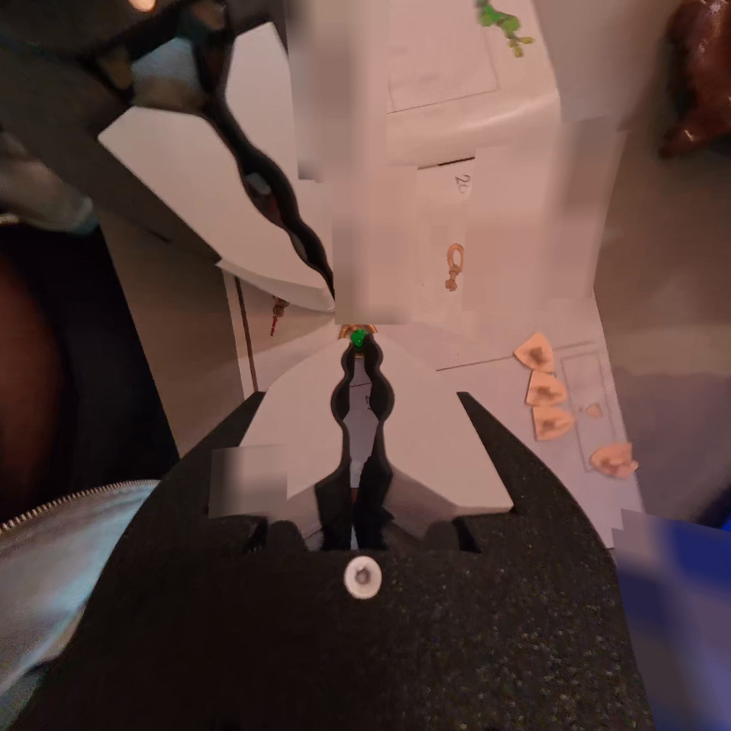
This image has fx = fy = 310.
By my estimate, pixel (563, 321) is 14.9 centimeters from the camera.
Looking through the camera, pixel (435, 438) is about 7.9 centimeters away.
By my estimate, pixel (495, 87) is 15.4 centimeters from the camera.
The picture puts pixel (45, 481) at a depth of 19.2 centimeters.
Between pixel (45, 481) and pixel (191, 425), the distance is 12.7 centimeters.
